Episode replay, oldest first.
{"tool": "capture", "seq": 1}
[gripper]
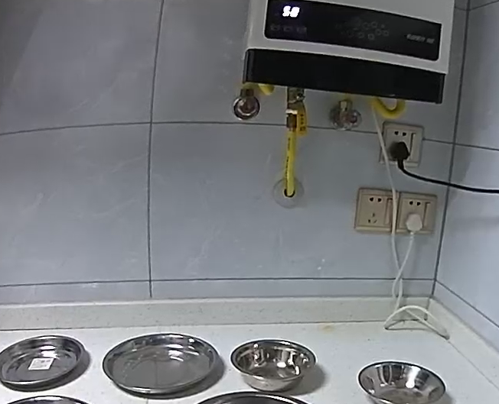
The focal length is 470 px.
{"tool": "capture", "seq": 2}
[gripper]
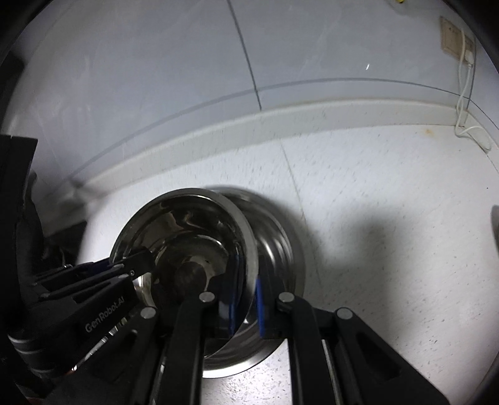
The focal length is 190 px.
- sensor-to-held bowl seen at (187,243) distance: 16 cm.
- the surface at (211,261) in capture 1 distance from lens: 91 cm.
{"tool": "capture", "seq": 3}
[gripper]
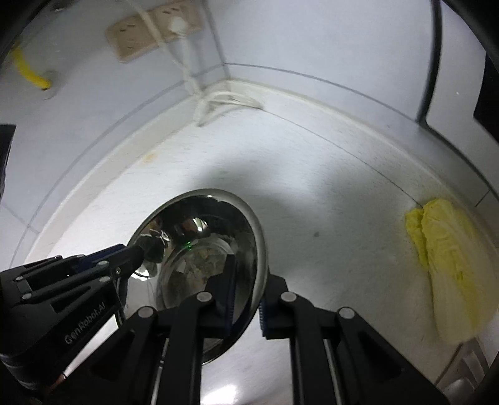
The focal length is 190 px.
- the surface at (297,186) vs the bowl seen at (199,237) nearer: The bowl seen at (199,237).
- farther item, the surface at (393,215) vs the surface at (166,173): The surface at (166,173).
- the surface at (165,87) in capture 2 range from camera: 23 cm.
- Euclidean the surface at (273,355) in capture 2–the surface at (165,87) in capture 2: 37 cm.
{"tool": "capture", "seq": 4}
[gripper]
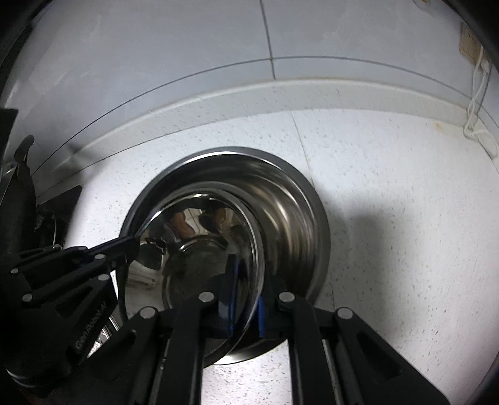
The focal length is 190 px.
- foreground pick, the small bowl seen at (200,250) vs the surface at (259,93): The small bowl seen at (200,250).
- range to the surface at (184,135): 30 cm.
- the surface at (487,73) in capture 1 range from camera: 77 cm.
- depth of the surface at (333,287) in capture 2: 17 cm.
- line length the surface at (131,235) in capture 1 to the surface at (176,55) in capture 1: 35 cm.
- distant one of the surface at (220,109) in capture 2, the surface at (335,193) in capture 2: The surface at (220,109) in capture 2.
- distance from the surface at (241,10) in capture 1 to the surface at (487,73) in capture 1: 47 cm.
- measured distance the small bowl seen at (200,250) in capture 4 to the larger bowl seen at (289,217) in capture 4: 8 cm.
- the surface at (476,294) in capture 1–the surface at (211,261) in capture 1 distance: 51 cm.
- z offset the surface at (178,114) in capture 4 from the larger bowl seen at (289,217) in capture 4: 14 cm.
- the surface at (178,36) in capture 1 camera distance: 84 cm.
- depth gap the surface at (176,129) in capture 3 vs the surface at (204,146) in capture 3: 5 cm.
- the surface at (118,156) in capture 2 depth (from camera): 32 cm.
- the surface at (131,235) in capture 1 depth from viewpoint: 89 cm.
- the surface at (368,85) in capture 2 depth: 22 cm.
